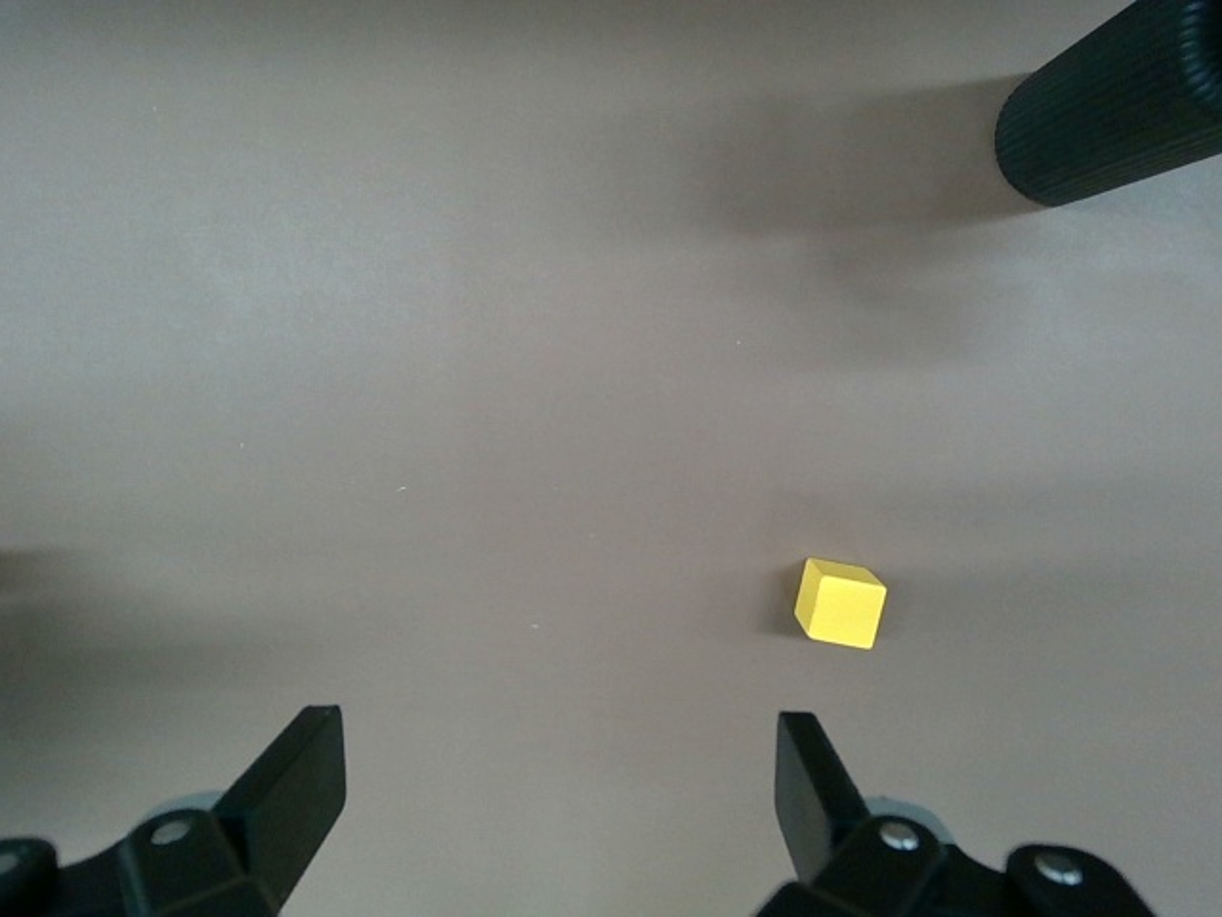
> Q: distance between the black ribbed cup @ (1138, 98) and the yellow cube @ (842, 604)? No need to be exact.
35 centimeters
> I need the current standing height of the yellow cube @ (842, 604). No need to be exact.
5 centimeters
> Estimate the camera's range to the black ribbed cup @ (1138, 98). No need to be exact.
38 centimeters
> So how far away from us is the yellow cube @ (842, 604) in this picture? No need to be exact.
54 centimeters
